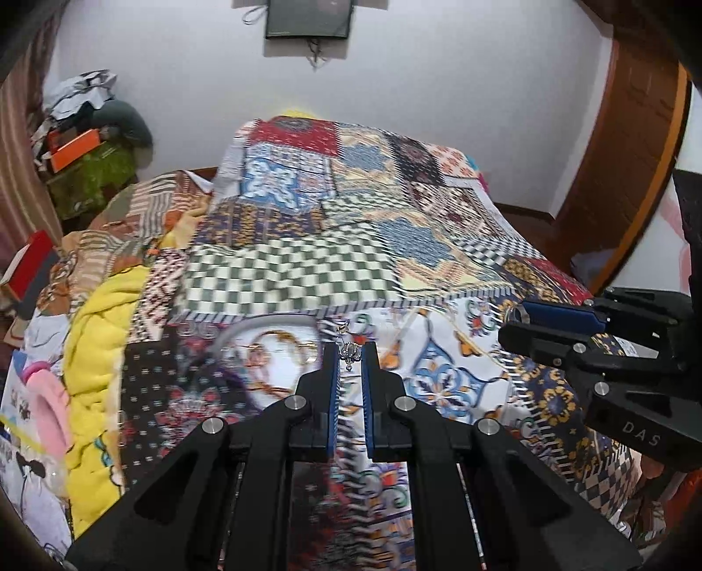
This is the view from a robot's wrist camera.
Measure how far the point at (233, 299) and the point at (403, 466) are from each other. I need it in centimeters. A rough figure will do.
23 cm
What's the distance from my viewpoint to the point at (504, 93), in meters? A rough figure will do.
1.13 m
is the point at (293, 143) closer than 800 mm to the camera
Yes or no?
Yes
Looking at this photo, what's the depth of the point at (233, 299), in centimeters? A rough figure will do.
27 cm
